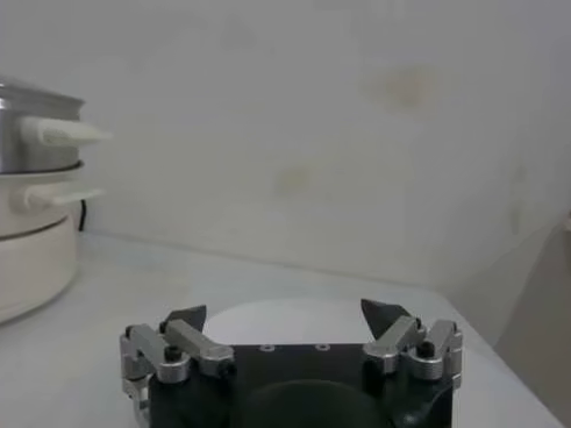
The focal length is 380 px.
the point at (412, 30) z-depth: 22 in.
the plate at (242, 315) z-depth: 16 in.
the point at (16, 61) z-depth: 24 in.
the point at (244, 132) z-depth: 24 in.
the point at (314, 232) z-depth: 25 in.
